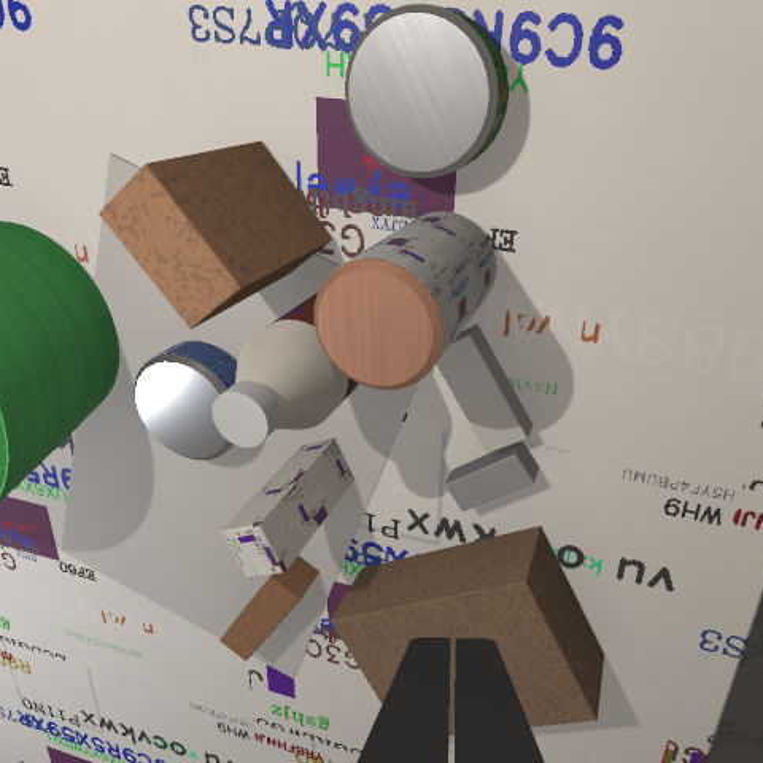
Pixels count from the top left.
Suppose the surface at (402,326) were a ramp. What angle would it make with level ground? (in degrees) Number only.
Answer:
0
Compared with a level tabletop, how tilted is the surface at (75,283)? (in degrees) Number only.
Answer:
79
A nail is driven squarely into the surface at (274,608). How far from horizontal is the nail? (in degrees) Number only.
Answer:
90
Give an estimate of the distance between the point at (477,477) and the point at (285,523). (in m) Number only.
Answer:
0.128
